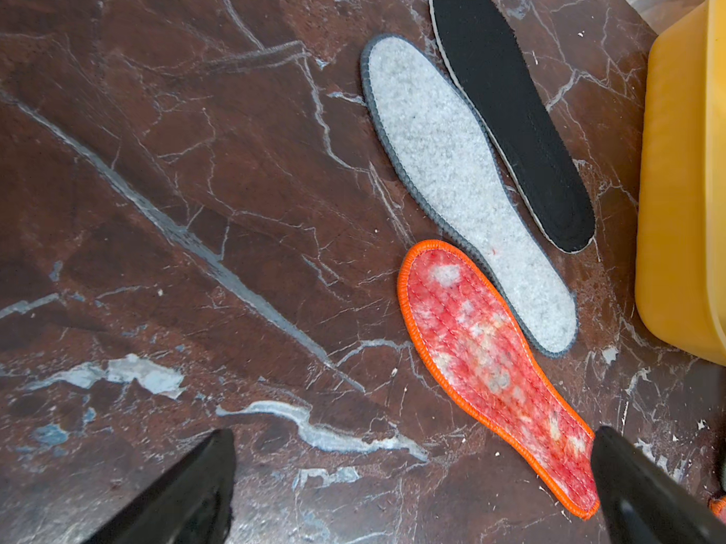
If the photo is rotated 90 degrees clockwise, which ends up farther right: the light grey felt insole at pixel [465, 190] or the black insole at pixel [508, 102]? the black insole
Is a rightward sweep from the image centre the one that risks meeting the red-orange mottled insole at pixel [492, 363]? yes
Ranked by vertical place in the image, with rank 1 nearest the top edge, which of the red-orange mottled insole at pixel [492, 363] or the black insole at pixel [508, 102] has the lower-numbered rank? the black insole
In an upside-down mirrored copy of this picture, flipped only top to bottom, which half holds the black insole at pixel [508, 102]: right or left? right
